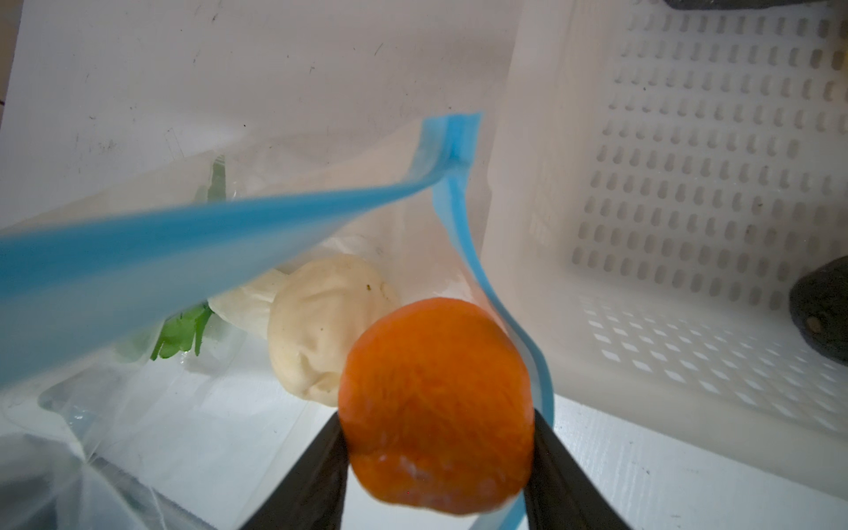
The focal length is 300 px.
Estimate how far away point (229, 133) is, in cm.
27.8
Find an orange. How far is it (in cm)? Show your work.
Position in the image: (434, 387)
Endpoints: (338, 406), (532, 406)
Size in the image = 532 − 338 = 194 px
Physical size ≈ 5.2 cm
Depth = focal length × physical size / size in the image = 300 × 5.2 / 194 = 8.0 cm
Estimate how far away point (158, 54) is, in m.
0.305
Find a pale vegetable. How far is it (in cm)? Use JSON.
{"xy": [334, 297], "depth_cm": 14.2}
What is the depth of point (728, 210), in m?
0.177
